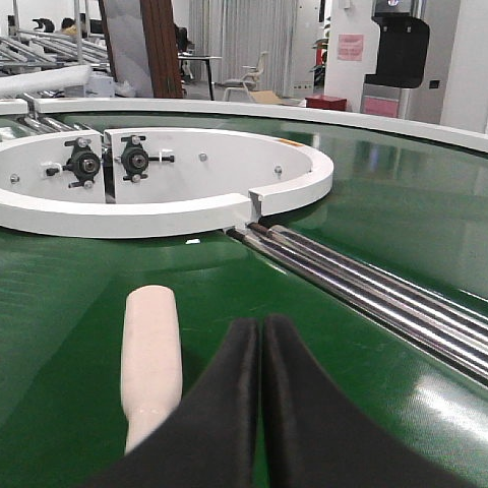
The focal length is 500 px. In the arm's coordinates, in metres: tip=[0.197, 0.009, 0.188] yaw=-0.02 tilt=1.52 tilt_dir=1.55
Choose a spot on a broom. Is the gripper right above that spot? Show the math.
Broom: at (153, 357)
Where the gripper would land: below the image
Offset right in the image ≈ -0.056 m
Offset up in the image ≈ 0.164 m
Image right, in the arm's axes = (cos(yaw), sin(yaw)) = (cos(-0.02), sin(-0.02)) = (1.000, -0.020)
Image up, in the arm's axes = (-sin(yaw), cos(yaw)) = (0.020, 1.000)
Move = offset right * image right + offset up * image up = -0.056 * (1.000, -0.020) + 0.164 * (0.020, 1.000) = (-0.053, 0.165) m
Target = tip + move = (0.197, 0.009) + (-0.053, 0.165) = (0.144, 0.174) m
Length of the move = sqrt((-0.053)^2 + 0.165^2) = 0.173 m
Lined up (within 0.02 m)? 0.173 >= 0.02, so no
